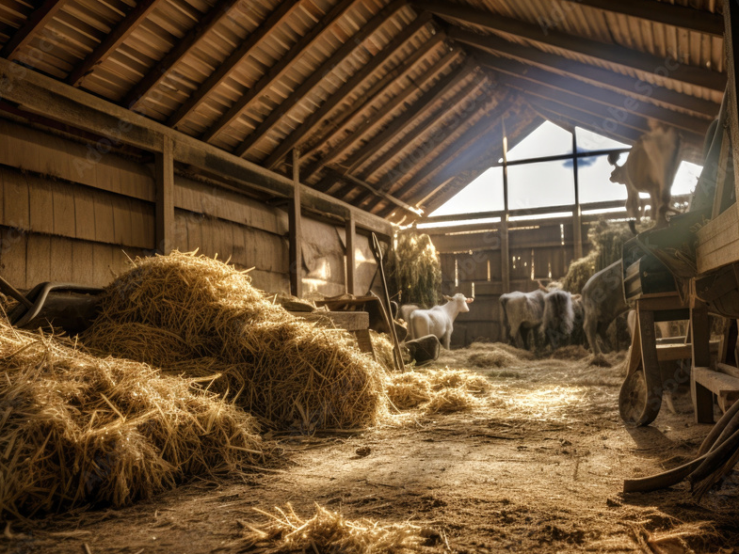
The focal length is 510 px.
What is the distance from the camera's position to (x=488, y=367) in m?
8.58

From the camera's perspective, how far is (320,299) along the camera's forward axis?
6.70m

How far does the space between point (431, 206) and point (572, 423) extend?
10257mm

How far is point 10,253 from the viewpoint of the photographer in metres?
4.68

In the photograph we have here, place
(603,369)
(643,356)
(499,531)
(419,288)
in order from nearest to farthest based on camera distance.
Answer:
1. (499,531)
2. (643,356)
3. (603,369)
4. (419,288)

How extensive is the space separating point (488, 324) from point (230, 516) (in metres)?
11.4

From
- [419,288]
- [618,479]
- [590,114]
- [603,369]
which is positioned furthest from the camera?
[419,288]

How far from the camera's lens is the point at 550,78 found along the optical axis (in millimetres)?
8245

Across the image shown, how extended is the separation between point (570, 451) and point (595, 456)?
0.57ft

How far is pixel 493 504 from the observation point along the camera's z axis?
1999 millimetres

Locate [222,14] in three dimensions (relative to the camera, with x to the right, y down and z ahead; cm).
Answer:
(-152, -273, 533)

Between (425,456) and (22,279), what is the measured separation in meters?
4.15

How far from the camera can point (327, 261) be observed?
9.86 m

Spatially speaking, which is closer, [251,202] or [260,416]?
[260,416]

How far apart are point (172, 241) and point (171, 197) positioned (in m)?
0.52

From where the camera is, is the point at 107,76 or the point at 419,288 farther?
the point at 419,288

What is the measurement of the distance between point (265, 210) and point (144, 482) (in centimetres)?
648

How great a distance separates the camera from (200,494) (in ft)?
7.66

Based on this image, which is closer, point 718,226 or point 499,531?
point 499,531

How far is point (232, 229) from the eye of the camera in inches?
299

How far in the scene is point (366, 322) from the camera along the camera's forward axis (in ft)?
18.1

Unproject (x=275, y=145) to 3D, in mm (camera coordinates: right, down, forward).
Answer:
(-1459, -2049, 7933)

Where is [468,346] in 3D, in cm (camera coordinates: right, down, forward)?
(245, 172, 1254)
